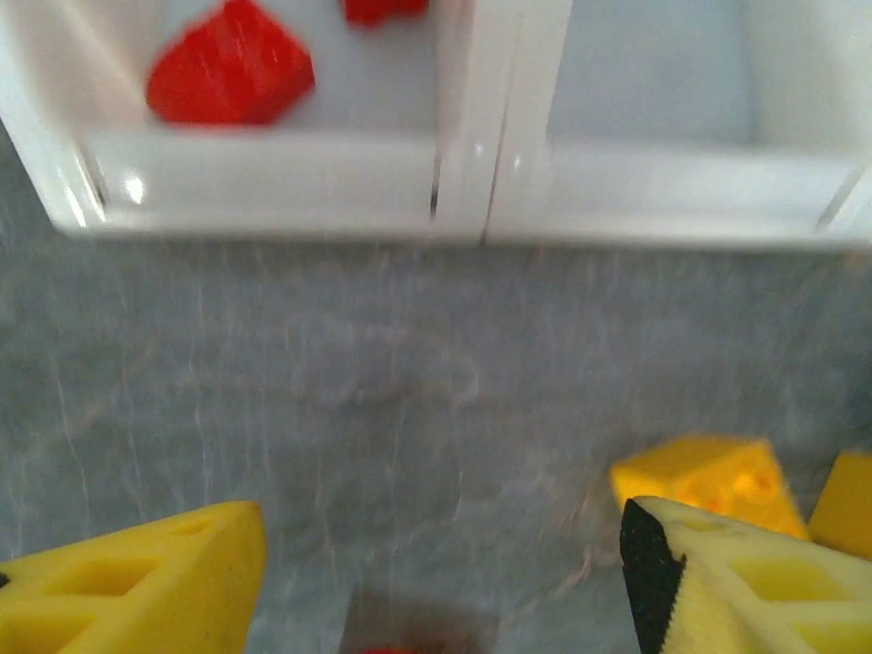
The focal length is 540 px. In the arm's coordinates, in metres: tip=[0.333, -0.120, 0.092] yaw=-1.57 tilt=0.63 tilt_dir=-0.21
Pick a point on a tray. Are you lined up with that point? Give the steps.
Tray: at (273, 184)
Spot straight below the gripper: (401, 475)
Offset right in the image: about -0.037 m
Offset up in the image: about 0.081 m
Image right, in the arm's axes = (cos(yaw), sin(yaw)) = (cos(-1.57), sin(-1.57)) = (0.001, -1.000)
Image up, in the arm's axes = (-sin(yaw), cos(yaw)) = (1.000, 0.001)
Move = offset right * image right + offset up * image up = -0.037 * (0.001, -1.000) + 0.081 * (1.000, 0.001) = (0.081, 0.037) m
Goal = tip + move = (0.333, -0.120) + (0.081, 0.037) = (0.414, -0.083) m
Length of the move = sqrt(0.081^2 + 0.037^2) = 0.089 m
Lined up (within 0.02 m)? 0.089 >= 0.02, so no
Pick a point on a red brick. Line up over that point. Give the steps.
Red brick: at (229, 68)
Spot straight below the gripper: (401, 475)
Offset right in the image: about -0.055 m
Offset up in the image: about 0.126 m
Image right, in the arm's axes = (cos(yaw), sin(yaw)) = (cos(-1.57), sin(-1.57)) = (0.001, -1.000)
Image up, in the arm's axes = (-sin(yaw), cos(yaw)) = (1.000, 0.001)
Move = offset right * image right + offset up * image up = -0.055 * (0.001, -1.000) + 0.126 * (1.000, 0.001) = (0.126, 0.055) m
Goal = tip + move = (0.333, -0.120) + (0.126, 0.055) = (0.459, -0.065) m
Length of the move = sqrt(0.126^2 + 0.055^2) = 0.137 m
Lined up to begin with (within 0.02 m)? 0.137 >= 0.02, so no
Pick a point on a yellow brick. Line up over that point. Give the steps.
Yellow brick: at (702, 484)
Spot straight below the gripper: (401, 475)
Offset right in the image: about 0.078 m
Offset up in the image: about 0.000 m
Image right, in the arm's axes = (cos(yaw), sin(yaw)) = (cos(-1.57), sin(-1.57)) = (0.001, -1.000)
Image up, in the arm's axes = (-sin(yaw), cos(yaw)) = (1.000, 0.001)
Move = offset right * image right + offset up * image up = 0.078 * (0.001, -1.000) + 0.000 * (1.000, 0.001) = (0.000, -0.078) m
Goal = tip + move = (0.333, -0.120) + (0.000, -0.078) = (0.333, -0.198) m
Length of the move = sqrt(0.000^2 + (-0.078)^2) = 0.078 m
Lined up to begin with (within 0.02 m)? 0.078 >= 0.02, so no
